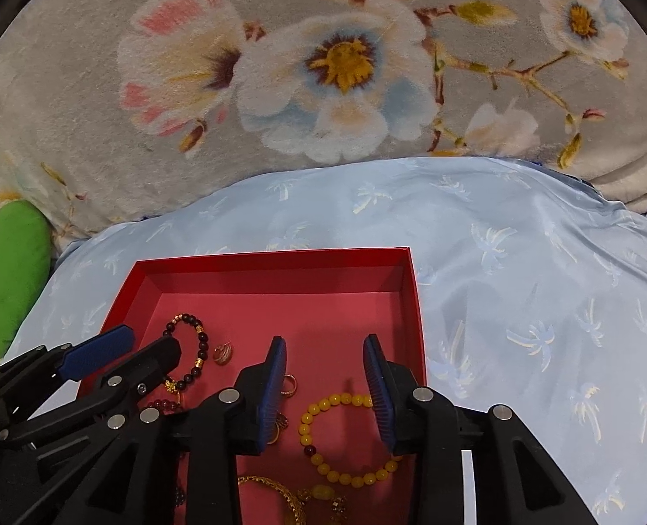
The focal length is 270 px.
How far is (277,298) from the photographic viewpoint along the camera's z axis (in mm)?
218

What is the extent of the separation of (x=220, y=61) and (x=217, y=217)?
0.567 ft

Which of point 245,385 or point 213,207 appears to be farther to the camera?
point 213,207

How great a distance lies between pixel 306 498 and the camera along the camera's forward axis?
112mm

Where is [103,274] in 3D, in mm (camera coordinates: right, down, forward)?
(-292, 11, 272)

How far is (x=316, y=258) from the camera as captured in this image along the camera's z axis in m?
0.187

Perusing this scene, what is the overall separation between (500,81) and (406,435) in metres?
0.343

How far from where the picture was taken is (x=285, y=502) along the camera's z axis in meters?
0.113

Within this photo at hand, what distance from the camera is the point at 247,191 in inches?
12.04

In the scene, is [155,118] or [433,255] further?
[155,118]

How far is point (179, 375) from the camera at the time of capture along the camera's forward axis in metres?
0.181

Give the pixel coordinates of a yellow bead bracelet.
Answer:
(348,440)

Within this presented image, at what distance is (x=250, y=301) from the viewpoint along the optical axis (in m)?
0.220

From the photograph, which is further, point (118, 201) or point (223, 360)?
point (118, 201)

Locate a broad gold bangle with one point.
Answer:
(278, 508)

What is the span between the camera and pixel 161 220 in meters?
0.337

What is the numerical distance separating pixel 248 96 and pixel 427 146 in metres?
0.226

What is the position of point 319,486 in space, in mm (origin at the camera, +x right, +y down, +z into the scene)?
(-2, 127, 115)

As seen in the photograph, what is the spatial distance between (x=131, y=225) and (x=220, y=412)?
1.401 feet

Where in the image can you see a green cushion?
(9, 271)
